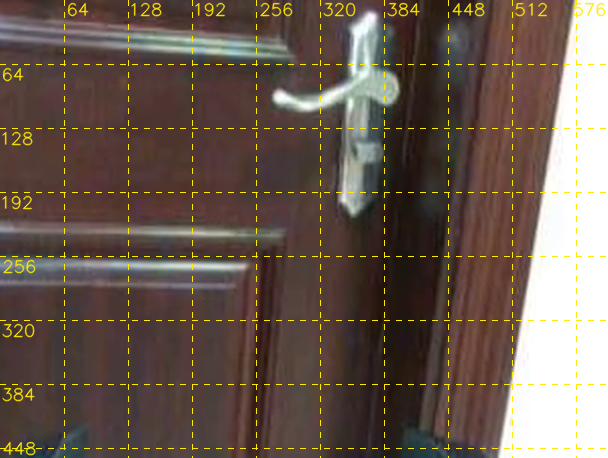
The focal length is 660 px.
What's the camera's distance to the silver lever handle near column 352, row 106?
671 millimeters, roughly.
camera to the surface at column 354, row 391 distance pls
Looks like 763 millimeters.
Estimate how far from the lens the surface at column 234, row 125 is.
656 millimeters, roughly.
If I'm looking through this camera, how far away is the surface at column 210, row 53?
I'd estimate 633 millimeters.
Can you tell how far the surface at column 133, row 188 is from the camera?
The surface at column 133, row 188 sits about 641 millimeters away.
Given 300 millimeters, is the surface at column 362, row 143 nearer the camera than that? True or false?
false
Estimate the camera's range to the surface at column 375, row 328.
The camera is 740 millimeters from the surface at column 375, row 328.
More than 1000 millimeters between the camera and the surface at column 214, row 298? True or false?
false
